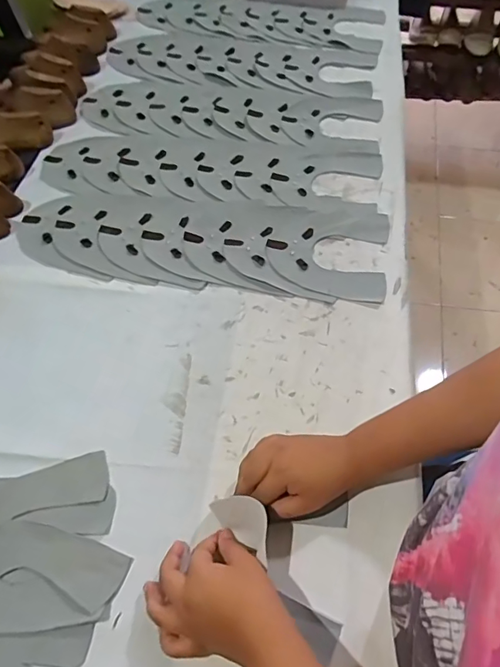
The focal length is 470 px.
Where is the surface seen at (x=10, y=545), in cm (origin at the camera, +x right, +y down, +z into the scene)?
(-22.1, 20.2, 47.9)

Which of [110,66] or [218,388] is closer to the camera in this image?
[218,388]

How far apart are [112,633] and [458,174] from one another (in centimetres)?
181.2

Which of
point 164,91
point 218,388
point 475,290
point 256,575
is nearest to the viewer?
point 256,575

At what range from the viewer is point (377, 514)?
17.69 inches

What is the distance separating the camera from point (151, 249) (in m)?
0.669

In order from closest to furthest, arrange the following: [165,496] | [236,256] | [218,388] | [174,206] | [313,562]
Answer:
1. [313,562]
2. [165,496]
3. [218,388]
4. [236,256]
5. [174,206]

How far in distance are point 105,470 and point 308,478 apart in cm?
22.1

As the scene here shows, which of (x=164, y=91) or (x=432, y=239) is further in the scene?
(x=432, y=239)

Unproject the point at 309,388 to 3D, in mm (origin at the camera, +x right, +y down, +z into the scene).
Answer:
(73, 65, 532)

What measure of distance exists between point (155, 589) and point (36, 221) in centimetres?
53.0

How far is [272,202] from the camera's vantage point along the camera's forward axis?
0.690m

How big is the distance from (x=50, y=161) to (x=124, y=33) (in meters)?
0.375

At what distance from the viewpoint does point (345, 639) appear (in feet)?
1.307

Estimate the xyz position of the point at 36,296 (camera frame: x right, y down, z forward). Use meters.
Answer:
(-0.265, -0.046, 0.645)

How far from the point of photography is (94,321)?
620mm

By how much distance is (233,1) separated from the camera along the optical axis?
1.003 meters

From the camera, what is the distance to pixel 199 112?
2.705 feet

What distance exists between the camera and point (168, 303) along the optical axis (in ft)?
2.033

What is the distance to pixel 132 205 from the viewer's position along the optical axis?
28.19 inches

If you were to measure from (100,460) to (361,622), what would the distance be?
308mm

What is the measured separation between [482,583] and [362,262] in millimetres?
479

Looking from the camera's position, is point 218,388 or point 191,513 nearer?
point 191,513
